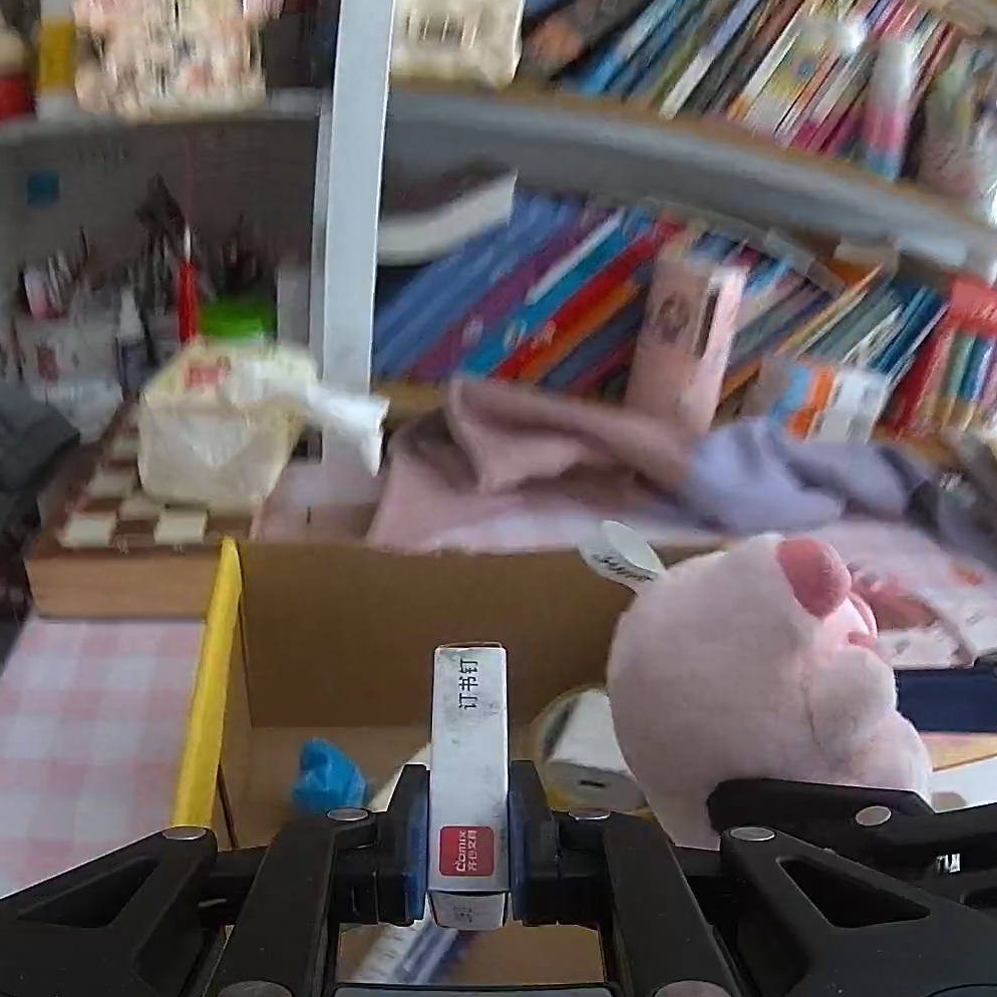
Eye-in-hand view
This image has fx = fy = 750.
- I'm about to grab the slim silver staple box at pixel (470, 761). How wide is it?
- 1.4 centimeters
- If you stretched a string from the slim silver staple box at pixel (470, 761) straight to the yellow-rimmed cardboard box at pixel (210, 671), how long would it be?
[A] 9.5 centimeters [B] 23.1 centimeters [C] 14.8 centimeters
- [C] 14.8 centimeters
- nearer the camera? the pink checked tablecloth at pixel (64, 701) or the slim silver staple box at pixel (470, 761)
[A] the pink checked tablecloth [B] the slim silver staple box
- [B] the slim silver staple box
